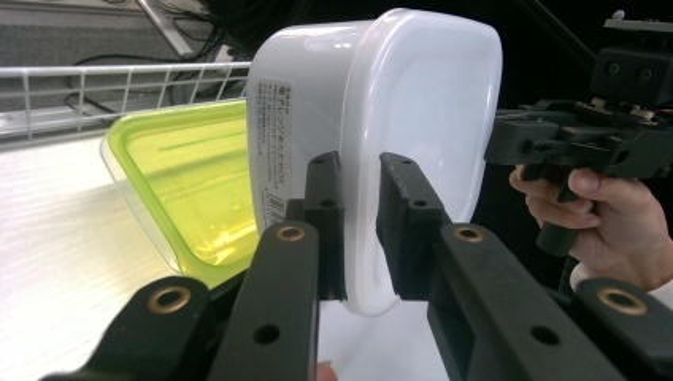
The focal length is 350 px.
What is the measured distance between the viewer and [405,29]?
0.368 ft

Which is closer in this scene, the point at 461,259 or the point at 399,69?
the point at 461,259

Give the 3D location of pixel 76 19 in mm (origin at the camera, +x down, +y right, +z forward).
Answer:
(-700, -1063, 1400)

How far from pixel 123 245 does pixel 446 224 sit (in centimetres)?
19.1

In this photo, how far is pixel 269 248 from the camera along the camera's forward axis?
0.229 ft

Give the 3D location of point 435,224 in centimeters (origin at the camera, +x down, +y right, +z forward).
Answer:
(0.8, 2.3, 7.9)

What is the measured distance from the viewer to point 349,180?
0.11 metres

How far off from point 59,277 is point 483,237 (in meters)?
0.20

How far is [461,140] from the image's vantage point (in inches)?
7.37

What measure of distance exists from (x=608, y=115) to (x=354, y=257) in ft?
0.71

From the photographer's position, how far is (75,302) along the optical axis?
17.0cm

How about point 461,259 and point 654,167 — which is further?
point 654,167

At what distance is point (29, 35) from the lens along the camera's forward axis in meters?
1.23

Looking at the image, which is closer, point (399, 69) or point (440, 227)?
point (440, 227)

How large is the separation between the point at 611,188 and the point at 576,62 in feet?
3.27

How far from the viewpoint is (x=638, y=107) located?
0.22m

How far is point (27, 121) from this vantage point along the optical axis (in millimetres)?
200

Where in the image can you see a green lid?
[186, 181]
